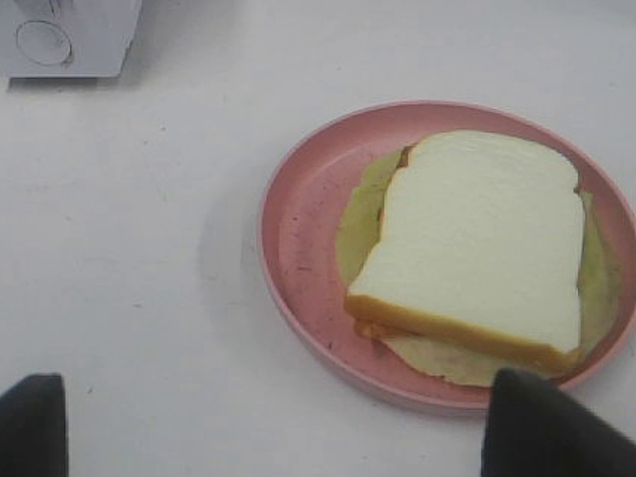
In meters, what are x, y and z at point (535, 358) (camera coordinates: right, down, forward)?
(0.103, 0.057, 0.361)

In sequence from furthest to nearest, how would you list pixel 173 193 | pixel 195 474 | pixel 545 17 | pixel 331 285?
pixel 545 17 → pixel 173 193 → pixel 331 285 → pixel 195 474

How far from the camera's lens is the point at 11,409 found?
99 mm

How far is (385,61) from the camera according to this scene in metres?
0.556

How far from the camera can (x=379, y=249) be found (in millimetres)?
380

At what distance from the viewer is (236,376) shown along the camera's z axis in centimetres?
39.0

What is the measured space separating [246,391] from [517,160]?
19.5cm

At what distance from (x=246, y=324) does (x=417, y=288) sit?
0.101m

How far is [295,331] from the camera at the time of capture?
38.5 cm

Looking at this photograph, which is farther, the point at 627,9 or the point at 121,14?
the point at 627,9

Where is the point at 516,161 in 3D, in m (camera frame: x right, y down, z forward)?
(0.109, -0.043, 0.420)

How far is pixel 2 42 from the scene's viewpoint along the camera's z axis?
0.487 m

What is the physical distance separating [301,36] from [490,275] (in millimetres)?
283

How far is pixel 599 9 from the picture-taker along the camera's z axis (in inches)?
23.64

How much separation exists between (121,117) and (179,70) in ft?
0.203

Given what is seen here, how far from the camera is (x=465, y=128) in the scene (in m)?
0.479

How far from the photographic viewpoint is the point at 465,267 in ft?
1.230

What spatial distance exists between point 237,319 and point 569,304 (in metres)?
0.172

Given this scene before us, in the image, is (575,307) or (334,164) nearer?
(575,307)

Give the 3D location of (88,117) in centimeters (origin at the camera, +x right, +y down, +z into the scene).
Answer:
(-16.0, -8.5, 51.2)

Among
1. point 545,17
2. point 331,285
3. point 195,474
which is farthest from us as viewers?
point 545,17

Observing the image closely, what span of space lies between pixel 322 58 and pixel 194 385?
280 mm

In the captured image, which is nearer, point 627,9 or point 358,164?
point 358,164
